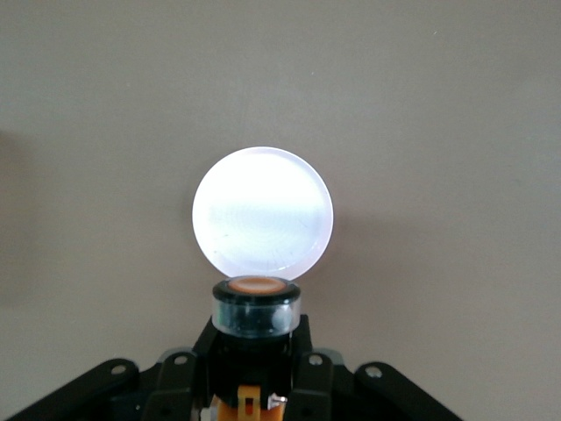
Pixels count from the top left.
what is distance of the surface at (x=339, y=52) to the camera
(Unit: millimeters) 430 mm
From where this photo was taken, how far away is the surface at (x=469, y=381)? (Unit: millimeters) 494 mm
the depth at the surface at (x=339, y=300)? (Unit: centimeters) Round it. 48 cm
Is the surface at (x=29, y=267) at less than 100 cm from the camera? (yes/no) yes
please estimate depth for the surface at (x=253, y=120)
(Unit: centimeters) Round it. 45 cm
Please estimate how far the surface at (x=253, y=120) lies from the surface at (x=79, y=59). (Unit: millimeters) 241 mm
